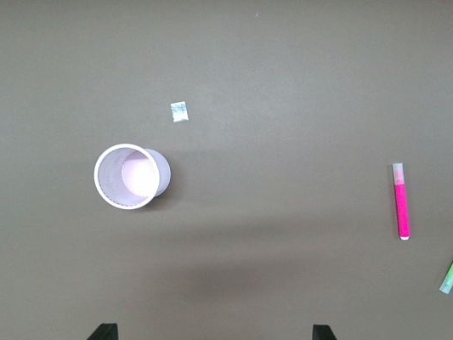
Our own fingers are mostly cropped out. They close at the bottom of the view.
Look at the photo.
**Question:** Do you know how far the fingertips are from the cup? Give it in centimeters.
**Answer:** About 43.5 centimetres.

